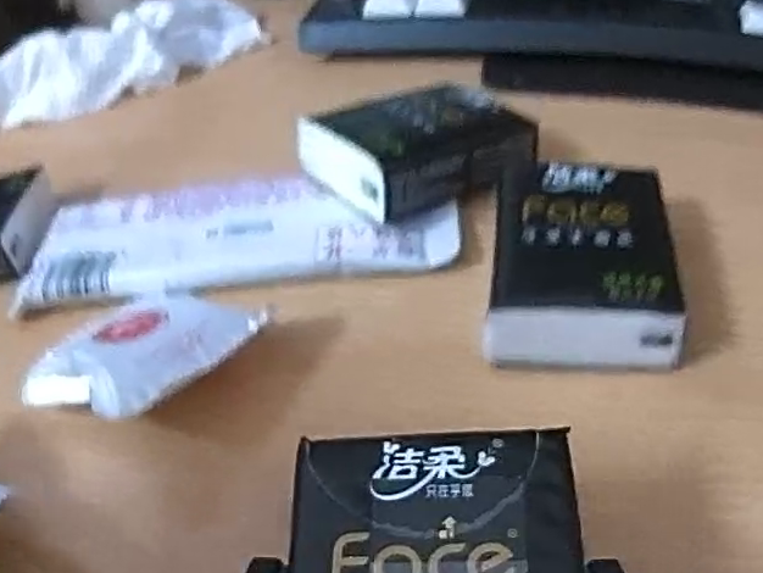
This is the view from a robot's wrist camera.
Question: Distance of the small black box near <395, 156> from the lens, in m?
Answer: It's about 0.22 m away.

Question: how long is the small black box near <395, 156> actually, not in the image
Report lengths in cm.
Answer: 7 cm end to end.

